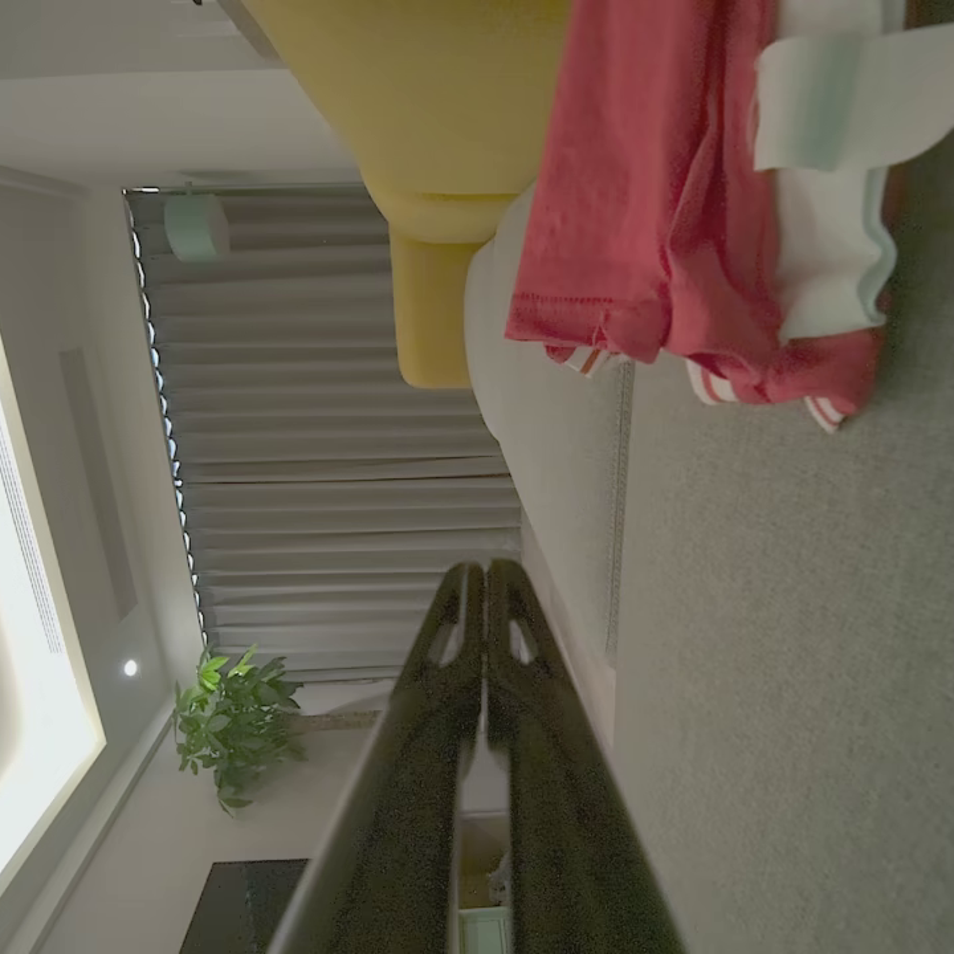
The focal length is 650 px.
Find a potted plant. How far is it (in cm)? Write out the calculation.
Location: (233, 710)
Opposite edges: (182, 769), (288, 681)
Span in pixels = √((288 − 182)² + (769 − 681)²) = 138 px
Actual span ≈ 74.9 cm
Distance from the camera = focal length × actual span ÷ span in pixels = 650 × 74.9 ÷ 138 = 352.8 cm
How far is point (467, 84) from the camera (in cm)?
59.8
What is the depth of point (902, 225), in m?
0.150
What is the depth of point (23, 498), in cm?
281.8
